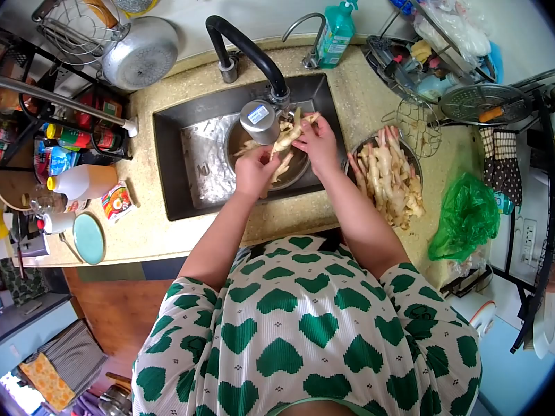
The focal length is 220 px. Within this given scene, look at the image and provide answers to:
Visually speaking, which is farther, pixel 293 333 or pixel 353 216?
pixel 353 216

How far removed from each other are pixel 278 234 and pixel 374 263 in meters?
0.295

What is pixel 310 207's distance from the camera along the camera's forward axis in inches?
23.19

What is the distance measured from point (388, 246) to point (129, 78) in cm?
64.2

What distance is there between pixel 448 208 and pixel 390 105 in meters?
0.428

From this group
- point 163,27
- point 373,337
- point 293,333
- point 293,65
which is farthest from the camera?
point 293,65

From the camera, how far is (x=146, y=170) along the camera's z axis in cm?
56.2

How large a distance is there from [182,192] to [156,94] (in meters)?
0.401

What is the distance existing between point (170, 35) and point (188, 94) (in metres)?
0.232

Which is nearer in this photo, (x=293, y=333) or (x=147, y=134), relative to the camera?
(x=293, y=333)

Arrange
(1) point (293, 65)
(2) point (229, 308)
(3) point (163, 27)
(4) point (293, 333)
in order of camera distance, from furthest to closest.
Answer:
1. (1) point (293, 65)
2. (3) point (163, 27)
3. (2) point (229, 308)
4. (4) point (293, 333)

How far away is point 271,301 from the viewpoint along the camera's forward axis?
24.7 cm

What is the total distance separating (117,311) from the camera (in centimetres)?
152.4

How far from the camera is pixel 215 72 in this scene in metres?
0.536

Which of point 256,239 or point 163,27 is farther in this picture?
point 256,239

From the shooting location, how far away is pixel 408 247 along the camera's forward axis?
24.58 inches

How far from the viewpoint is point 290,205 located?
585 millimetres

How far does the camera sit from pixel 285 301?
246 mm

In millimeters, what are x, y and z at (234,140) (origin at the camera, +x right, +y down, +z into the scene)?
(-145, -229, 695)

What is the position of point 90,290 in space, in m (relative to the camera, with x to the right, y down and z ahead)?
(-1.857, 0.866, 1.418)

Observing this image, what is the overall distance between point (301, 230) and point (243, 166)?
0.246 meters

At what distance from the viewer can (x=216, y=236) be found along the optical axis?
1.294 feet

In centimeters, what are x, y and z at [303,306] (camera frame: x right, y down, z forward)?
(3.3, 12.0, 24.0)
